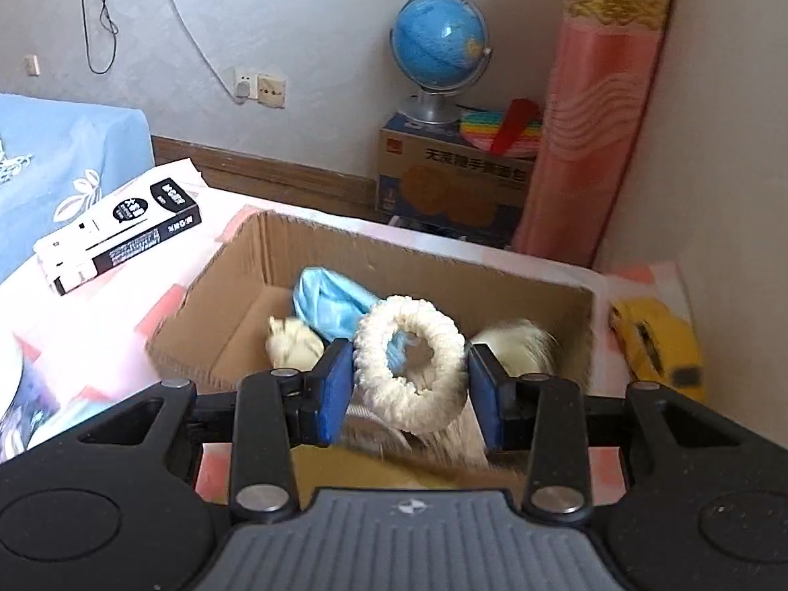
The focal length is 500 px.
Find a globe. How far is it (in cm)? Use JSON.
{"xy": [442, 32], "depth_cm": 91.9}
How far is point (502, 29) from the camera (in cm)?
106.5
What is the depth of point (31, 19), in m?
1.339
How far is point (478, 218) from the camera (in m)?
1.073
